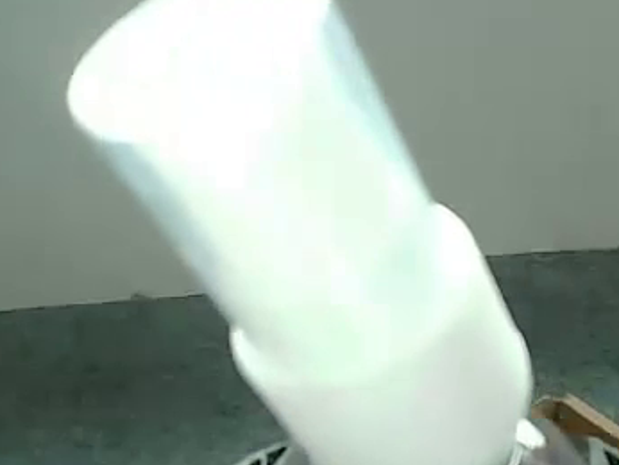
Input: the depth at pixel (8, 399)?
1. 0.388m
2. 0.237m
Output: 1
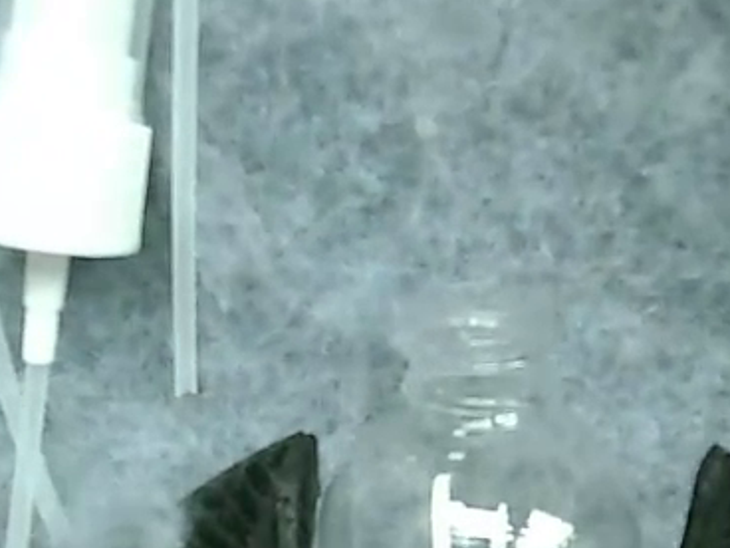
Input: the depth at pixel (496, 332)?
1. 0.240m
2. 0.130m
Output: 2
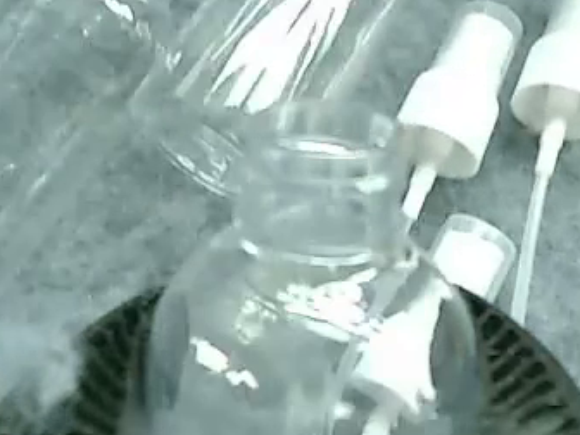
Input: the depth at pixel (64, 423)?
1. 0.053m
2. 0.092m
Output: 2
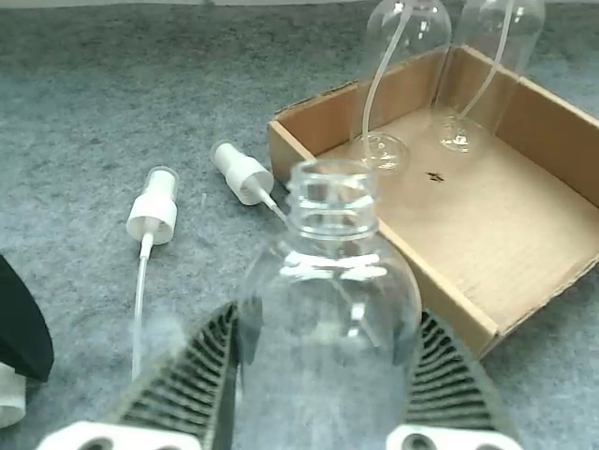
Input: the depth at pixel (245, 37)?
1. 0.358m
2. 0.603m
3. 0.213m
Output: 1
